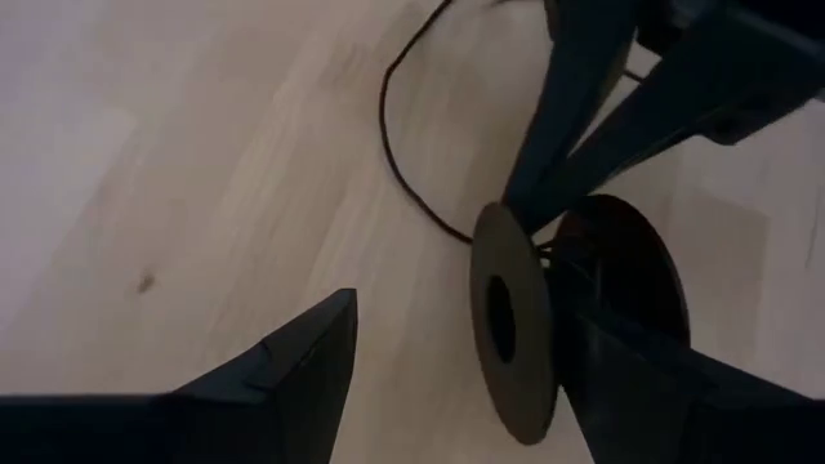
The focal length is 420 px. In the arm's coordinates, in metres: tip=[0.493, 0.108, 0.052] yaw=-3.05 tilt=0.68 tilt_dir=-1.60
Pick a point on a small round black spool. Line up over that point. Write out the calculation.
Small round black spool: pixel (508, 285)
Where the gripper would land: (432, 327)
Gap right in the image ≈ 0.016 m
Gap up in the image ≈ 0.007 m
Image right, in the arm's axes = (cos(yaw), sin(yaw)) = (cos(-3.05), sin(-3.05)) = (-0.996, -0.091)
Image up, in the arm's axes = (-sin(yaw), cos(yaw)) = (0.091, -0.996)
Move = gap right * image right + gap up * image up = 0.016 * (-0.996, -0.091) + 0.007 * (0.091, -0.996) = (-0.015, -0.008) m
New position = tip + move = (0.493, 0.108) + (-0.015, -0.008) = (0.478, 0.100) m
Length of the move = sqrt((-0.015)^2 + (-0.008)^2) = 0.017 m
Lined up already (within 0.02 m)? 0.017 < 0.02, so yes
